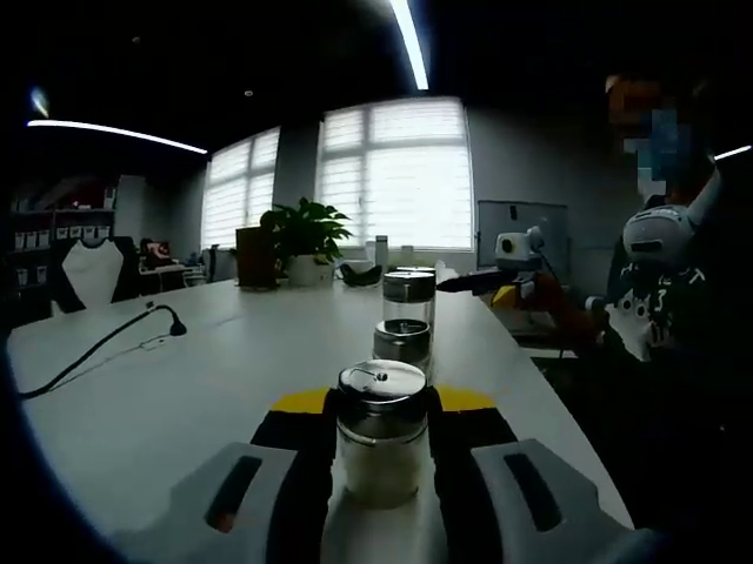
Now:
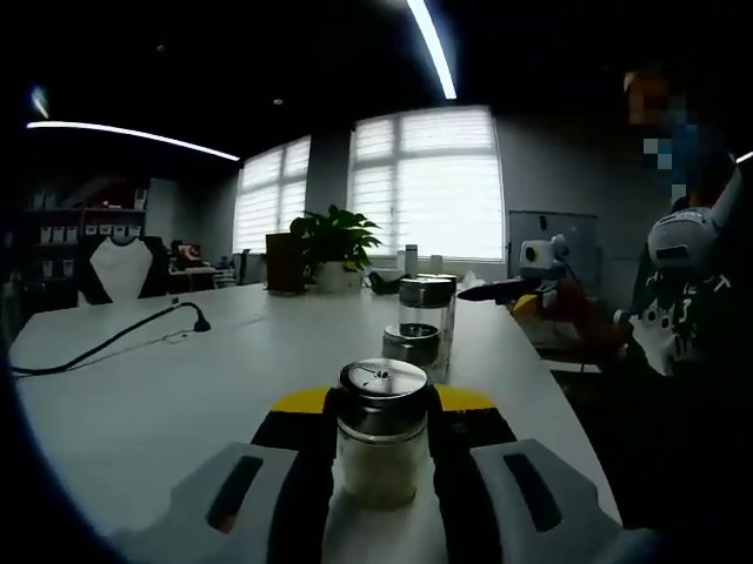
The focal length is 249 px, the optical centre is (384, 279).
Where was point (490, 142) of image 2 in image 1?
[460, 133]
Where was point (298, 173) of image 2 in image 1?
[266, 165]
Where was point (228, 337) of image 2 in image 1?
[203, 339]
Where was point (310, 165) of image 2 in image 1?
[278, 156]
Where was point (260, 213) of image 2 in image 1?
[228, 206]
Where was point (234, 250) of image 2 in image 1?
[203, 246]
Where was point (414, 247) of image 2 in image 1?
[384, 238]
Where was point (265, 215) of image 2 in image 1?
[233, 209]
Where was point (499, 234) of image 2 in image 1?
[468, 223]
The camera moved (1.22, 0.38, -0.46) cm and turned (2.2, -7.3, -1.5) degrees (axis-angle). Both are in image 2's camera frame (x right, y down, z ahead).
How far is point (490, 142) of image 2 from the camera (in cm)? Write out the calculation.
Match in image 1: (460, 133)
Lens distortion: too large to triangulate
Depth ≈ 213.1 cm
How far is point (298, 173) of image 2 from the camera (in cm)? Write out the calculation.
Match in image 1: (266, 165)
Lens distortion: too large to triangulate
Depth ≈ 309.1 cm
